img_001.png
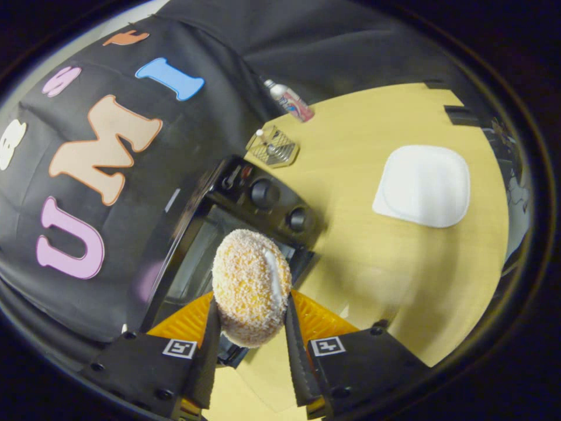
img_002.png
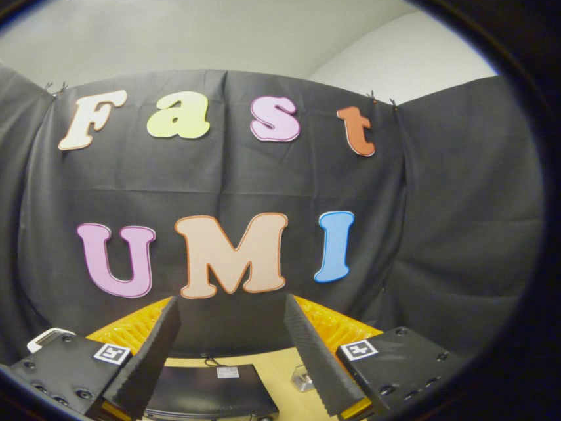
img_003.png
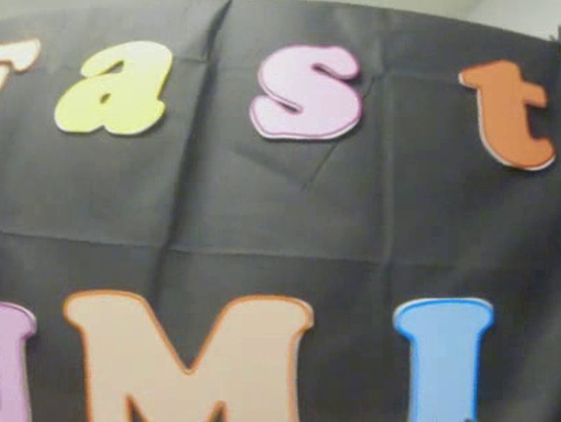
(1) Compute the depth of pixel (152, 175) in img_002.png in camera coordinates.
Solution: approx. 57.9 cm
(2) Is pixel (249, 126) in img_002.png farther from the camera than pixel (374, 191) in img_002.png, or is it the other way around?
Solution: pixel (374, 191) in img_002.png
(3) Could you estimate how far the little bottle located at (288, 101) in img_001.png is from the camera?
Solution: approx. 48.1 cm
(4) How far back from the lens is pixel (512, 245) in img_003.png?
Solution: approx. 67.8 cm
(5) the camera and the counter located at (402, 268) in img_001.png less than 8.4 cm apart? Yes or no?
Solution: no
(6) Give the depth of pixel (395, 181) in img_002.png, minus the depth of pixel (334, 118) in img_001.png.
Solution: 50.1 cm
